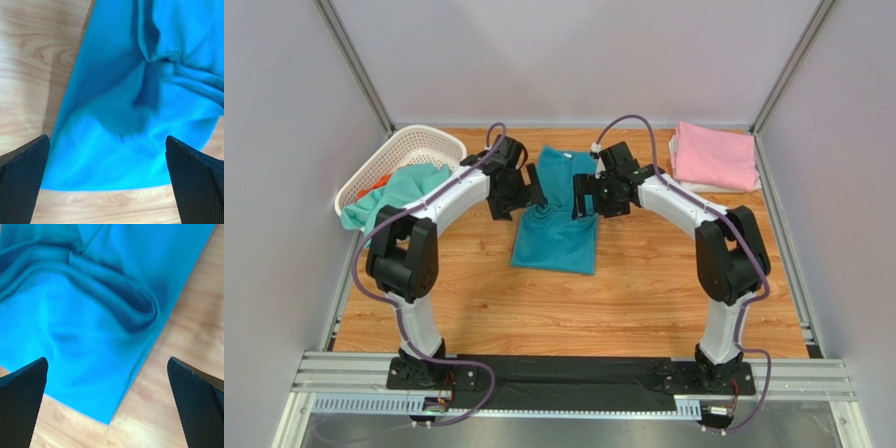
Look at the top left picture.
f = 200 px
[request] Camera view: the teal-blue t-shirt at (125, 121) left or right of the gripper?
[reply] right
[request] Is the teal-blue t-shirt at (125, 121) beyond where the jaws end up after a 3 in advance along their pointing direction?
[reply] no
